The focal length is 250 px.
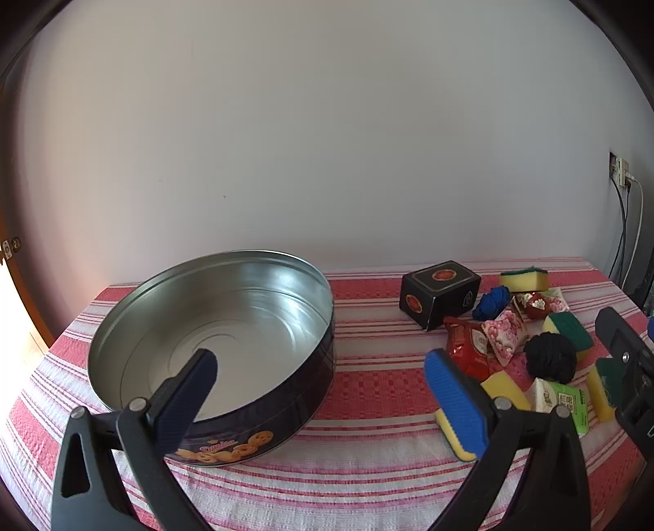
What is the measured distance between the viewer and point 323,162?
0.316 meters

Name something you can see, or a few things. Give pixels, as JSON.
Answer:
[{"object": "empty round cookie tin", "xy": [213, 347]}]

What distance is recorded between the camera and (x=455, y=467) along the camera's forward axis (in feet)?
0.401

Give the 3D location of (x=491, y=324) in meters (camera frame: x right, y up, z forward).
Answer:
(0.174, -0.050, 0.213)

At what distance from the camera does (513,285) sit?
0.887 feet

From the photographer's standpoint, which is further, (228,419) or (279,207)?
(279,207)

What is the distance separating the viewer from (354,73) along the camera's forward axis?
24.9 cm

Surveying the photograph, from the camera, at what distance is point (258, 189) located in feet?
1.099

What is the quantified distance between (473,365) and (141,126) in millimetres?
535

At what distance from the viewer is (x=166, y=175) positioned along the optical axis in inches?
12.51

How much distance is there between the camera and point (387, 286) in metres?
0.341

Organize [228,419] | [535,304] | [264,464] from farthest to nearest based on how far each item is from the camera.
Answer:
[535,304] → [264,464] → [228,419]

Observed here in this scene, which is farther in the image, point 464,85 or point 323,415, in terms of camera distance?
point 464,85

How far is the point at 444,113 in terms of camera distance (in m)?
0.269

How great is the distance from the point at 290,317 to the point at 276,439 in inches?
5.97

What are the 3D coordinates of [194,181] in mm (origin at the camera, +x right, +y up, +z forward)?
(-192, 143, 325)

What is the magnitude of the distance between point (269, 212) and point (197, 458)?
0.316m

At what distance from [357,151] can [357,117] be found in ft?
0.161
